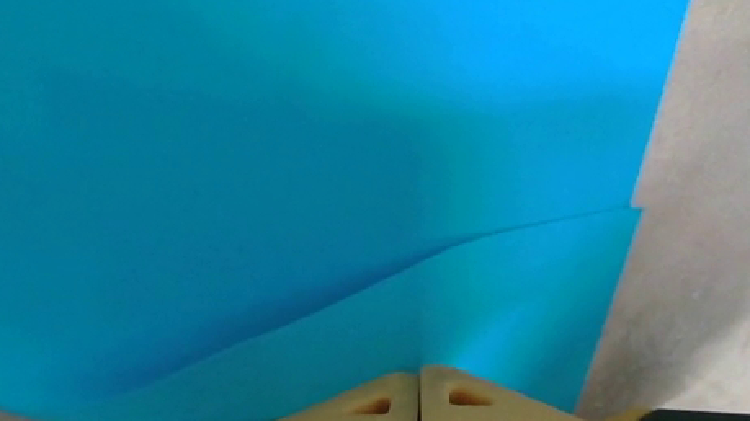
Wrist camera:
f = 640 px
Query: Which way, up or down in the wrist camera picture, should the jaws move so they point straight at the blue paper near [262, 49]? Tell me briefly.
Result: Needs to go up.
Query: State whether the blue paper near [262, 49] appears left or right of the gripper. Tell me briefly.
Result: left
